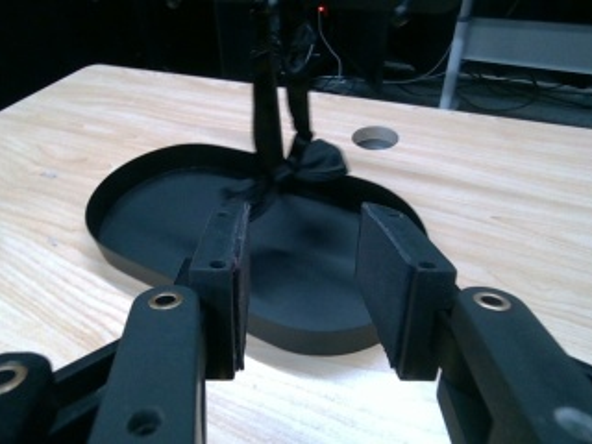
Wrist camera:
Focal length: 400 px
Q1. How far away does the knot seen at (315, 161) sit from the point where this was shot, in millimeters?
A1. 295 millimeters

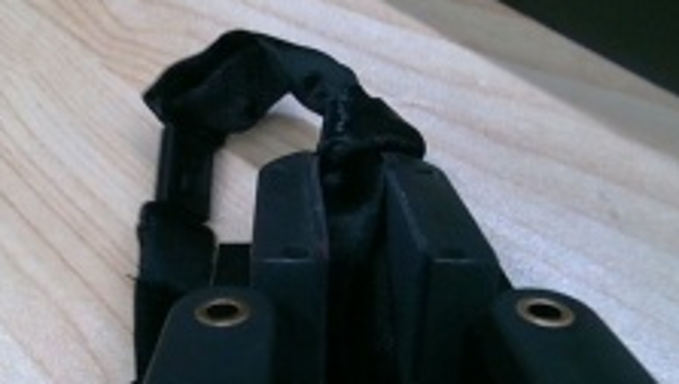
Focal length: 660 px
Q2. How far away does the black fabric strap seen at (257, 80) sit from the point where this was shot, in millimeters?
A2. 111 millimeters

